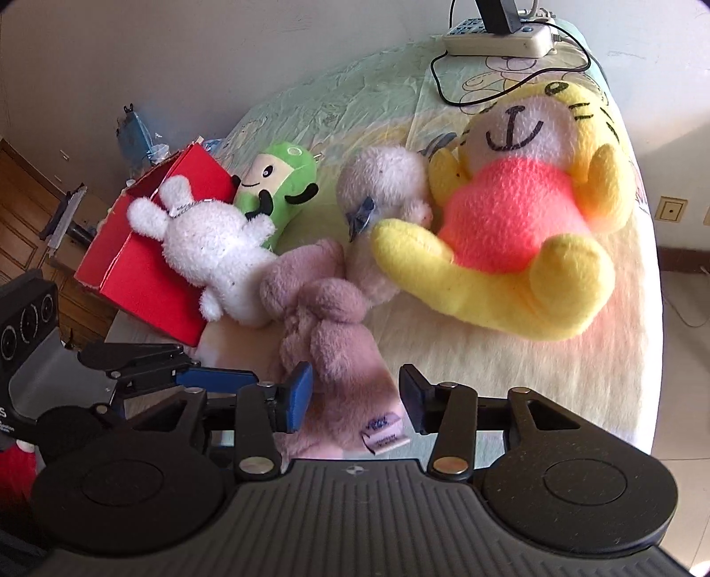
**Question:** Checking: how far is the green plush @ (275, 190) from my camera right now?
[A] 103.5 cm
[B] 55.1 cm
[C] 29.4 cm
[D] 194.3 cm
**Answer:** C

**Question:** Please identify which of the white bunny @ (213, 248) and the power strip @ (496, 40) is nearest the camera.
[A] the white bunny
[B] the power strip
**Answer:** A

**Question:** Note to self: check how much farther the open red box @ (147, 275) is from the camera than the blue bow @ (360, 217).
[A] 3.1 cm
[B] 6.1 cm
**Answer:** B

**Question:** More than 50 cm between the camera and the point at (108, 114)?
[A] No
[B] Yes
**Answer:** B

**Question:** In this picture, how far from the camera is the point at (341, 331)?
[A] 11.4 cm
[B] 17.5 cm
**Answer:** B

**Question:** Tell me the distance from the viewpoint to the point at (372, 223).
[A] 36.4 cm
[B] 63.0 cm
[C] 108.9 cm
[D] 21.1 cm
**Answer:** D

